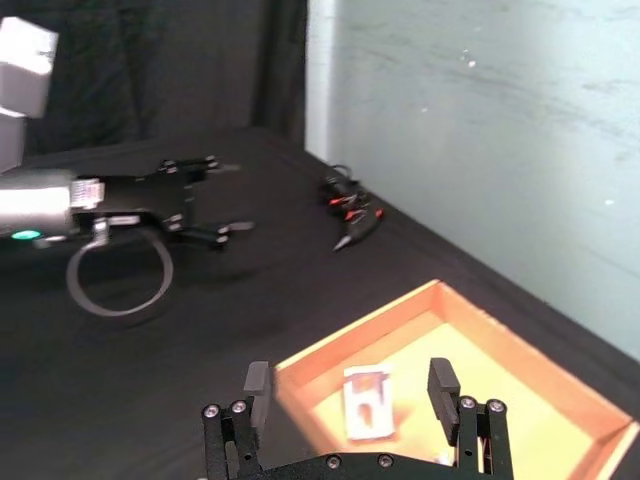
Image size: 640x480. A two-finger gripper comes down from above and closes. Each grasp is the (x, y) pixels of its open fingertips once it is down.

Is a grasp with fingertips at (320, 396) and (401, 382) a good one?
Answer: Yes

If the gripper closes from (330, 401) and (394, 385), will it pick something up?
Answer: Yes

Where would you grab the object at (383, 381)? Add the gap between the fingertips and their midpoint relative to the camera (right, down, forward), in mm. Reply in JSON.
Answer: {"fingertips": [[336, 410], [402, 404]], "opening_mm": 56, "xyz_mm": [41, 136, 320]}

